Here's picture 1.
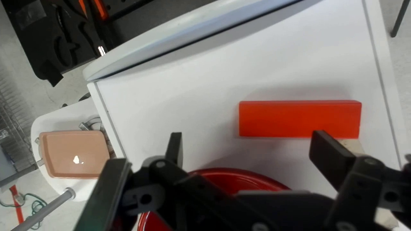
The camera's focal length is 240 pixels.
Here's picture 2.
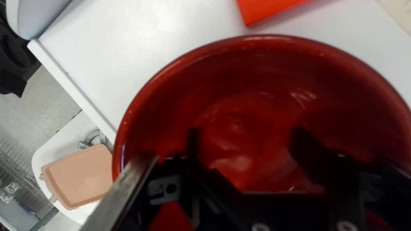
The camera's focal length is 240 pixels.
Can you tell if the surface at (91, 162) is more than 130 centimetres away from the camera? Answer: No.
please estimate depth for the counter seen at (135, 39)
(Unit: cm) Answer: 16.5 centimetres.
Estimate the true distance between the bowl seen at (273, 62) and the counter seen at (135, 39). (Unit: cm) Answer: 10.1 centimetres.
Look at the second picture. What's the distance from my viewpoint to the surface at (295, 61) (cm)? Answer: 11.0 centimetres.
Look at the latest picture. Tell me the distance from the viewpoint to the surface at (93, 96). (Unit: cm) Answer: 17.9 centimetres.
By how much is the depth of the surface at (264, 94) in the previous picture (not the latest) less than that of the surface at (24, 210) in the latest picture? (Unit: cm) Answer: 93.2 centimetres.
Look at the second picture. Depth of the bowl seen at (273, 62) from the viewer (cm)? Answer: 11.4 centimetres.
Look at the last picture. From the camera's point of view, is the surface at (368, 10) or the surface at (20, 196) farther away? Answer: The surface at (20, 196).
